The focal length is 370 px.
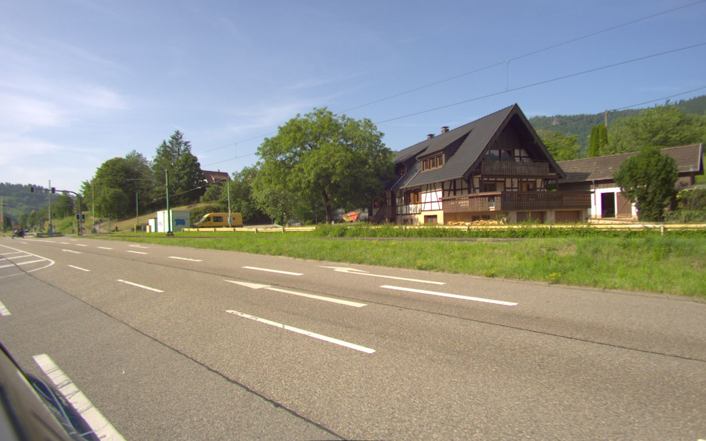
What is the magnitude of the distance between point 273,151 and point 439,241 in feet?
94.5

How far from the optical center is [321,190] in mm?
40509

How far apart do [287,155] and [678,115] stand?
150 feet

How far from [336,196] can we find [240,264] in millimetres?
25456

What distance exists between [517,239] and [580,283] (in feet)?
10.4

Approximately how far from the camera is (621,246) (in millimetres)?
8809

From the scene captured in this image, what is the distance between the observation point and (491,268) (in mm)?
9031

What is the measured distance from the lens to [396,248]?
1180cm

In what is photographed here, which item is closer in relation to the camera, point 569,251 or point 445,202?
point 569,251

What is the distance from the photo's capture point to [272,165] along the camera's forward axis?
3685cm

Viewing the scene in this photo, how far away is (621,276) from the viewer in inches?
291

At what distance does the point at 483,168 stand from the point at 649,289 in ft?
71.1

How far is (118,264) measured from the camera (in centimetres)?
1148

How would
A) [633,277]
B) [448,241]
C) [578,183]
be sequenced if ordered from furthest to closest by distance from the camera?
[578,183], [448,241], [633,277]

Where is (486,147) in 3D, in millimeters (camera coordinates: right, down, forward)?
(10346, -5220, 27376)

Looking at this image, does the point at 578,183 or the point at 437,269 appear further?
the point at 578,183

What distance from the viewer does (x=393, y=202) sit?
39.2 m

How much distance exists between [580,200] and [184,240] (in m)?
27.6

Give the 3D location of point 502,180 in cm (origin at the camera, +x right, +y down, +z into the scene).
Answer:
(1266, -303, 3000)

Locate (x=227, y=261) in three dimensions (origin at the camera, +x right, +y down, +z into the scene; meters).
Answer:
(-3.88, 1.33, 11.87)

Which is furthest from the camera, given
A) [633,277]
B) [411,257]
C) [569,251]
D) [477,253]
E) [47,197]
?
[47,197]

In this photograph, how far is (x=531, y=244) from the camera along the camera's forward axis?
10.00 m

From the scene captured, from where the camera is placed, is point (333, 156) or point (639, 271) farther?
point (333, 156)
